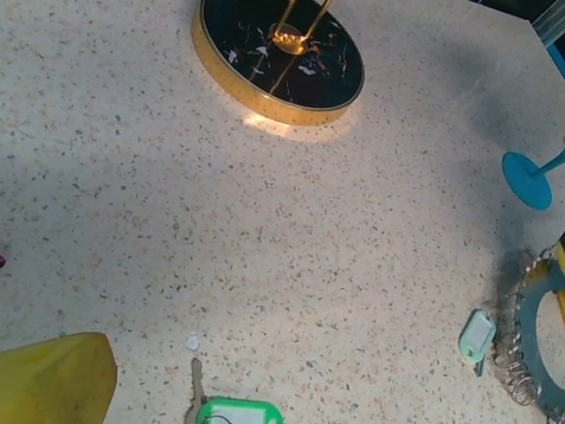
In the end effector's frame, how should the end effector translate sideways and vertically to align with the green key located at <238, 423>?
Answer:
5.5 cm left / 14.9 cm down
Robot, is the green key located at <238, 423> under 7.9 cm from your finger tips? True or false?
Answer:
false
